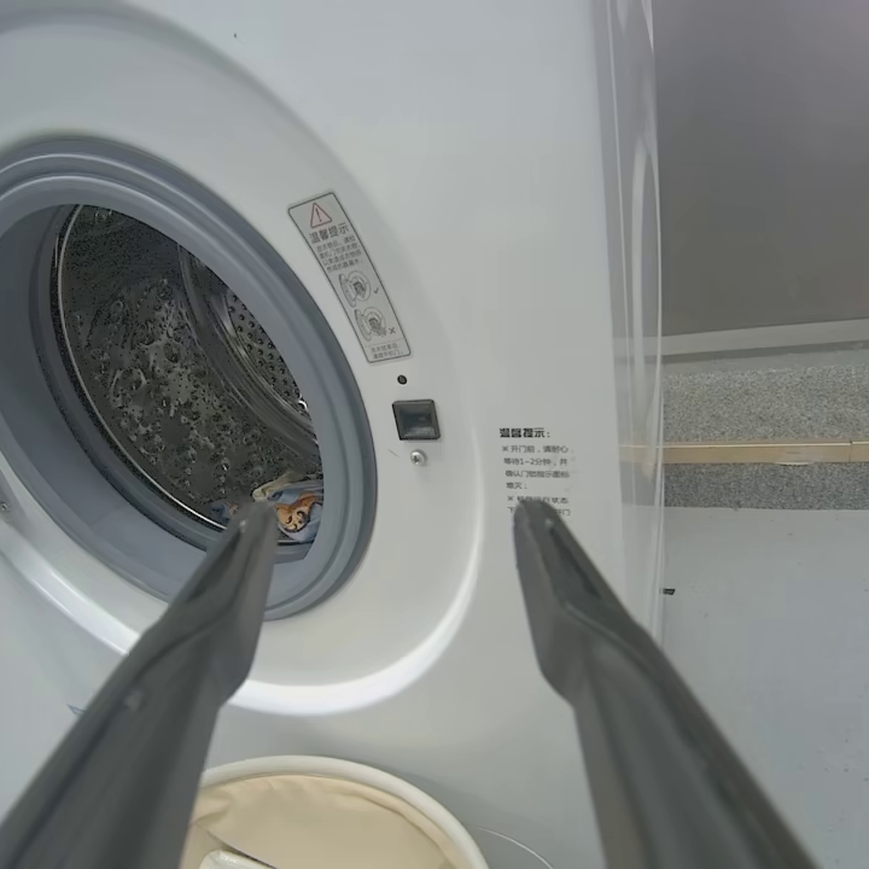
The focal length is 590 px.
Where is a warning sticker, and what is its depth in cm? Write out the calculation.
Pixel: (321, 219)
Edge pixels: (310, 199), (395, 357)
Span in pixels = sqrt((395 - 310)^2 + (357 - 199)^2) = 179 px
True span: about 8.5 cm
Depth = focal length * true span / span in pixels = 590 * 8.5 / 179 = 28.0 cm
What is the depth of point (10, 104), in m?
0.316
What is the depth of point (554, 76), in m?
0.203
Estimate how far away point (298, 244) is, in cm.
29.1
